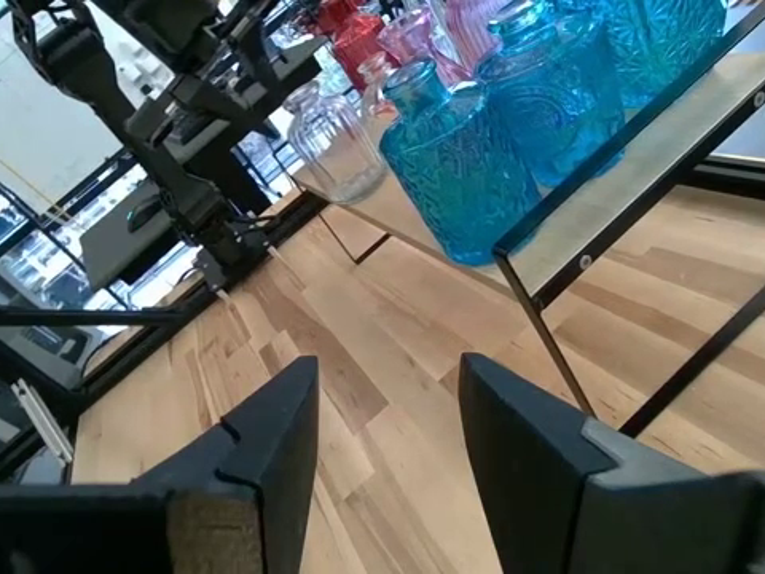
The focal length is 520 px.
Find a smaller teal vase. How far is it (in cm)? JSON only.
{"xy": [461, 169], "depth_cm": 25.7}
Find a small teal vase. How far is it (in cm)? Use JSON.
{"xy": [549, 80], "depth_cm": 24.7}
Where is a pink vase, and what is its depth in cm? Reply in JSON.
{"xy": [404, 37], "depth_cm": 31.8}
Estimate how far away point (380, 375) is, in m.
0.500
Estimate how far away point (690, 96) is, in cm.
29.0
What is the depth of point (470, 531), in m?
0.343
